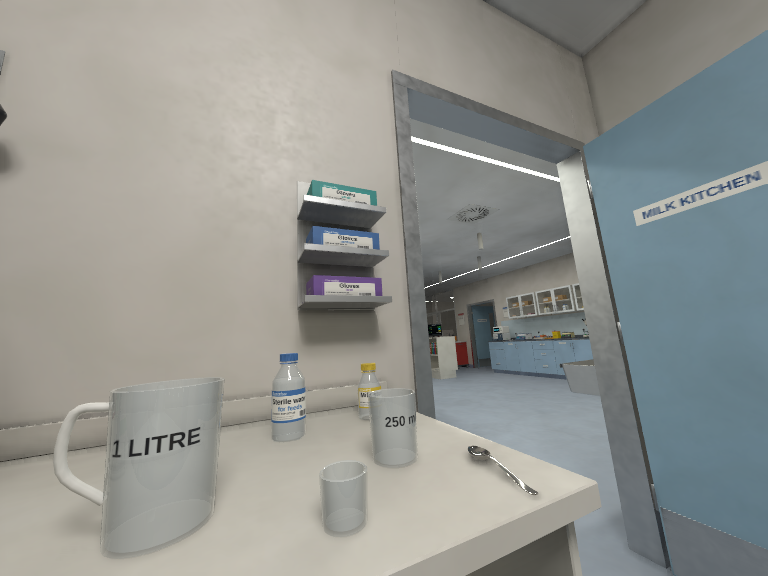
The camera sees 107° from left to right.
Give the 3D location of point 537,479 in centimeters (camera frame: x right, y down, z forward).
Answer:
(19.7, 24.6, 36.5)

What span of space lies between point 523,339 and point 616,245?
6615mm

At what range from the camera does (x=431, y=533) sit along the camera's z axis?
0.276 meters

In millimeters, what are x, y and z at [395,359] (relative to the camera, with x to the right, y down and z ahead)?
(38, 237, 944)

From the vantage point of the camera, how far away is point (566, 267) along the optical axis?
693.6cm

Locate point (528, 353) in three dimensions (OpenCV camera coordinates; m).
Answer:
(3.636, 1.648, 7.155)

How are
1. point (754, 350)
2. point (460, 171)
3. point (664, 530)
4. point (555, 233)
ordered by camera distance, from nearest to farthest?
1. point (754, 350)
2. point (664, 530)
3. point (460, 171)
4. point (555, 233)

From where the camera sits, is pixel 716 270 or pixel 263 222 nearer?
pixel 263 222

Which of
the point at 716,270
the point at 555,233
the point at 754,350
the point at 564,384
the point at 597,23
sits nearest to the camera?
the point at 754,350

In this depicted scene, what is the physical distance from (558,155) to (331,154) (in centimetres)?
146.6

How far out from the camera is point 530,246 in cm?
613.3

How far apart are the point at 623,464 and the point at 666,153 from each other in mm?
1510

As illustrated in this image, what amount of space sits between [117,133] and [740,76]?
83.51 inches

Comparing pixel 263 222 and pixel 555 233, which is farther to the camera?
pixel 555 233

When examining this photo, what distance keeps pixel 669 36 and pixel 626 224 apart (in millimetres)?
1084

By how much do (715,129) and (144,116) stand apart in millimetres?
2025

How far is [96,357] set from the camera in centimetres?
64.2

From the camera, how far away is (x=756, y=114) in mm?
1047

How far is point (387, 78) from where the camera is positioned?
1168 mm

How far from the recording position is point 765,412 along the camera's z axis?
101.8 cm

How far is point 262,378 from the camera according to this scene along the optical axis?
0.772 m

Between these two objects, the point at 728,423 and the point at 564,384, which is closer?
the point at 728,423

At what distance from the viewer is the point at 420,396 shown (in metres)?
0.943
